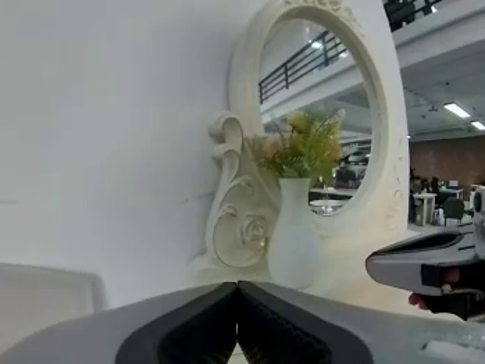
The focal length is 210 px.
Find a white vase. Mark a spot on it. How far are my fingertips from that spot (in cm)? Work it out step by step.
Where the fingertips would meet: pixel (253, 268), depth ≈ 11.0 cm
White vase: pixel (292, 253), depth ≈ 33.2 cm
Ahead = object depth − fingertip depth = 33.2 − 11.0 = 22.2 cm
Right of the fingertips ≈ 8.2 cm
Down from the fingertips ≈ 8.4 cm
Distance = √(ahead² + right² + down²) = √(22.2² + 8.2² + 8.4²) = 25.1 cm
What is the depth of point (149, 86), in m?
0.386
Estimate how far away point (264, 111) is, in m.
0.407
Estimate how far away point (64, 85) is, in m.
0.326
